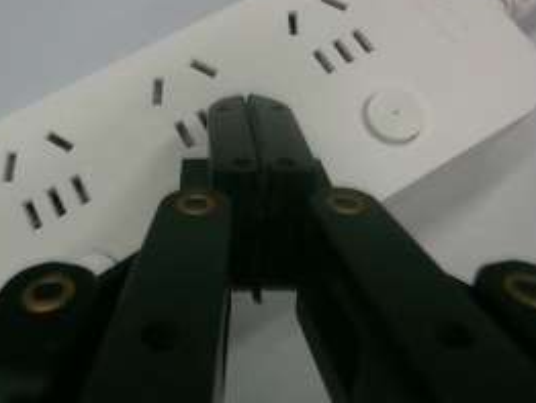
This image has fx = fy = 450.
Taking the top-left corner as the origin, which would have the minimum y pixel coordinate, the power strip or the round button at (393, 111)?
the power strip
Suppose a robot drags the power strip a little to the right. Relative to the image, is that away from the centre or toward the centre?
away from the centre
